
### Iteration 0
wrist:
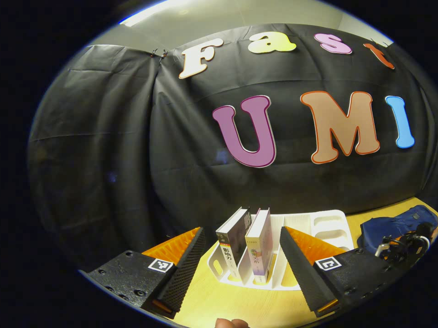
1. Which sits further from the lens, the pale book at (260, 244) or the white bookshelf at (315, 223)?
the white bookshelf

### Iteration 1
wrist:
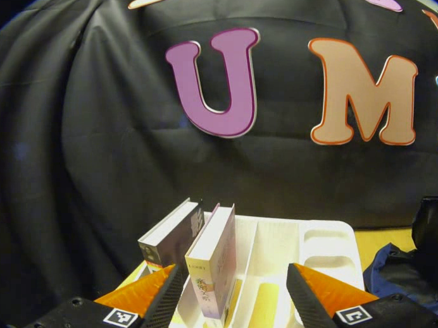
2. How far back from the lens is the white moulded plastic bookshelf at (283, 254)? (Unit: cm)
approx. 35.8 cm
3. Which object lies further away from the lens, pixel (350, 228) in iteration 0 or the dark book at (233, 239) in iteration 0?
pixel (350, 228) in iteration 0
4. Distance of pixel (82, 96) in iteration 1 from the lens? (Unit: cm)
approx. 52.2 cm
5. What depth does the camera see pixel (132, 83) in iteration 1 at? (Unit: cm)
approx. 52.4 cm
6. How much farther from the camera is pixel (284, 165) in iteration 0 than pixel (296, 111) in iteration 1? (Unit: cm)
7.6 cm
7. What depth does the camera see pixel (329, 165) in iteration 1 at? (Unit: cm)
approx. 45.9 cm
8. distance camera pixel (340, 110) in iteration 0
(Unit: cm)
approx. 36.3 cm
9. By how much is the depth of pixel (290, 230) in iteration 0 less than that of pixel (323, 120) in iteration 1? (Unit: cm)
30.1 cm
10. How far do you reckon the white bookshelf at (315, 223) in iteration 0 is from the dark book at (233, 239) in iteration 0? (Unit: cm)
approx. 22.8 cm
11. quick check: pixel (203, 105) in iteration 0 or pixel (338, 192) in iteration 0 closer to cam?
pixel (338, 192) in iteration 0
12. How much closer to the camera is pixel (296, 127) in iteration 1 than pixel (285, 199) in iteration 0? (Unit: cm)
9.9 cm
